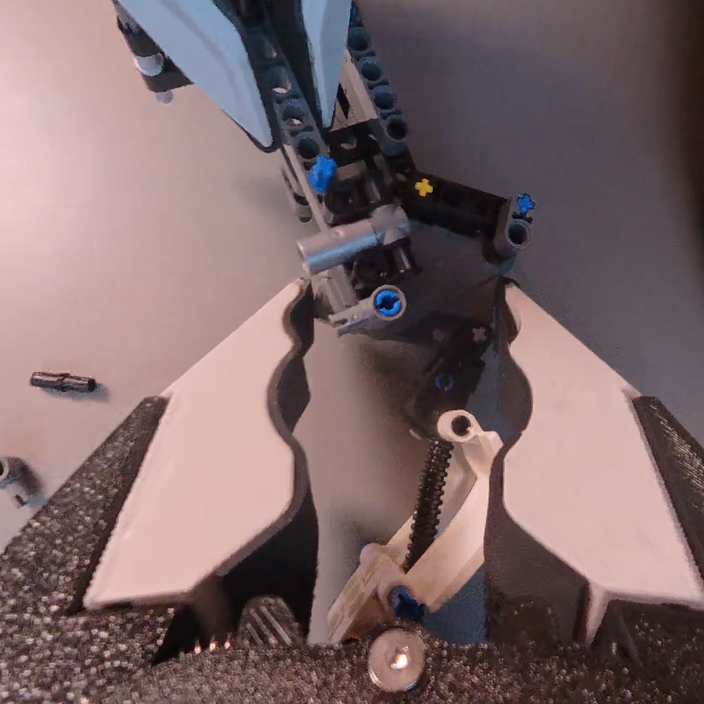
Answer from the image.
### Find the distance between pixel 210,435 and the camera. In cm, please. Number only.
8.9

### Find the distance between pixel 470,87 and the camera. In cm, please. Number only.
19.0

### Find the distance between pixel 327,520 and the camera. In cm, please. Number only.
15.9

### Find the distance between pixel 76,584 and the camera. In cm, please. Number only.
6.8

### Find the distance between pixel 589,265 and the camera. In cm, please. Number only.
17.8

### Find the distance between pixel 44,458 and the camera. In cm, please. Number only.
16.1

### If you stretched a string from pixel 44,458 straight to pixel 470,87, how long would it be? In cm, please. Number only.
19.4

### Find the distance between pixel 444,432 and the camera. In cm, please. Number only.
11.8

